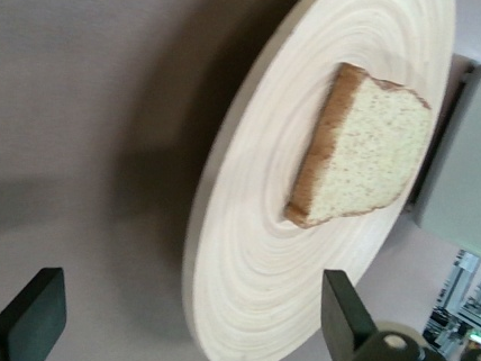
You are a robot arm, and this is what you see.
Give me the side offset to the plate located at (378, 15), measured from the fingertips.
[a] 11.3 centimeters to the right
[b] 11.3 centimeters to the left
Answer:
a
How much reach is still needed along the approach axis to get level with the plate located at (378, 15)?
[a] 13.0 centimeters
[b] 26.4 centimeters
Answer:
a
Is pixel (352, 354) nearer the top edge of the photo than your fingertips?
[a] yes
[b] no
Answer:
b
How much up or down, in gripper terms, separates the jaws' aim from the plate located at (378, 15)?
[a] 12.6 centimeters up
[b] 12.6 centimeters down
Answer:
a
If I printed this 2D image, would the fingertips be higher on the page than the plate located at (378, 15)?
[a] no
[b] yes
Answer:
a
